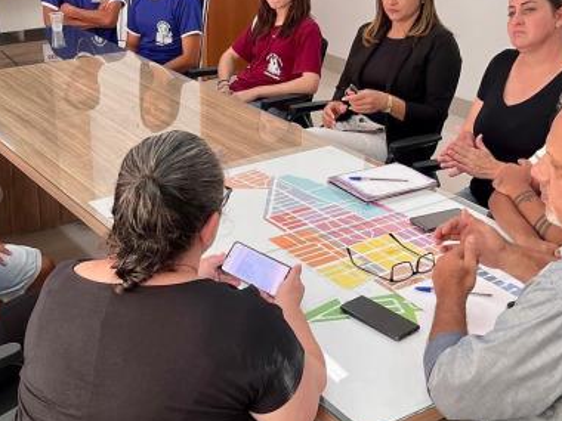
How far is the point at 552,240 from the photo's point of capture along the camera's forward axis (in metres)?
2.07

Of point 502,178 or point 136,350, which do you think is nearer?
point 136,350

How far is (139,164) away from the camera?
130cm

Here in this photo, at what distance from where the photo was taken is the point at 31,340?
1.27m

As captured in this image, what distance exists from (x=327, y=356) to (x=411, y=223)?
0.63 meters

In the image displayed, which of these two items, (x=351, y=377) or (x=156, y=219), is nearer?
(x=156, y=219)

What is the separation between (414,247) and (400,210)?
228 mm

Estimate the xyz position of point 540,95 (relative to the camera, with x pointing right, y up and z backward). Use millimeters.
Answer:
(829, 373, -2691)

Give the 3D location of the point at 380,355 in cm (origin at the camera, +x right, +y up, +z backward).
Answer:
(19, -28, -158)

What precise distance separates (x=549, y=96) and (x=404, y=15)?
0.76m

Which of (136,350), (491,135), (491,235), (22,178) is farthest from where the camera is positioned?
(22,178)

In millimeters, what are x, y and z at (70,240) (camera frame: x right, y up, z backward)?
(-974, -137, -3658)

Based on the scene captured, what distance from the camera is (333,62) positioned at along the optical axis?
20.9 ft

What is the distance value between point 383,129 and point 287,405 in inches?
78.5

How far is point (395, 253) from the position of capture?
194 cm

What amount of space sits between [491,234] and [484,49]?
3.54 metres

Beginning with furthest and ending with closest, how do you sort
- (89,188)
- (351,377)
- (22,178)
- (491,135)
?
1. (22,178)
2. (491,135)
3. (89,188)
4. (351,377)

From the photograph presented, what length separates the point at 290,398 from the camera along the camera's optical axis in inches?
50.8

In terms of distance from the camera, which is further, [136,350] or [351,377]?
[351,377]

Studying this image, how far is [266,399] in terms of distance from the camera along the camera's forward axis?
1260mm

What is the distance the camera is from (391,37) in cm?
330

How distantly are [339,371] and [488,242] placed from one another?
551 mm

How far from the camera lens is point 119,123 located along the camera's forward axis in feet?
9.23
